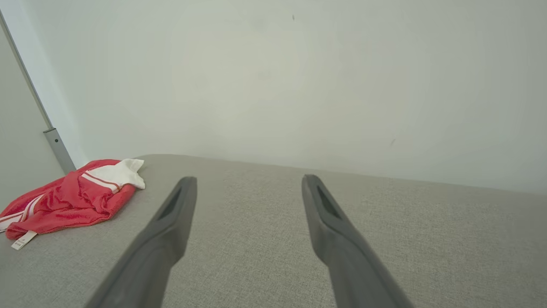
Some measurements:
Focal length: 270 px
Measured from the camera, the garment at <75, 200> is 39.7 cm away.
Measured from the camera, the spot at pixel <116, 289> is 6.0 cm away.
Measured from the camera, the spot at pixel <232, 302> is 22.2 cm away.
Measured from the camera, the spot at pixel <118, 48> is 74.9 cm away.
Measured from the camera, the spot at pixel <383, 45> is 47.6 cm away.
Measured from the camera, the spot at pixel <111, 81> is 81.2 cm away.
